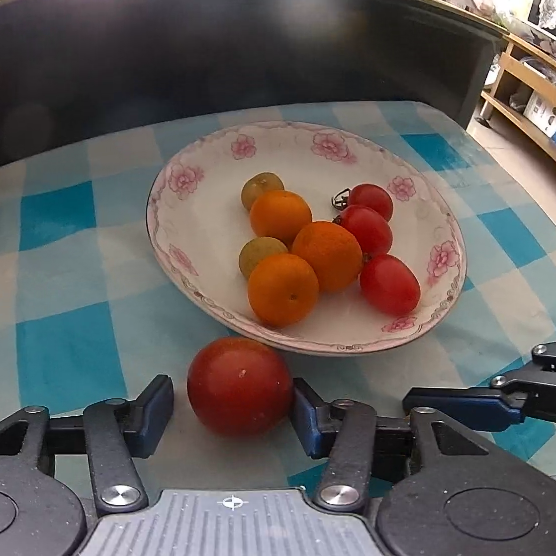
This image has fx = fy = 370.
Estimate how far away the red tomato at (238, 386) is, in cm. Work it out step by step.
Real span ≈ 3.7 cm
Opposite edges: (187, 386), (292, 386)
Span in the image = 292 - 187 = 105 px
Distance from the camera = focal length · real span / span in the image = 370 · 3.7 / 105 = 13.0 cm
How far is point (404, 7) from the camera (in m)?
0.23
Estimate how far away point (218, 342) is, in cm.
13.5
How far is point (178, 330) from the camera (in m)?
0.18
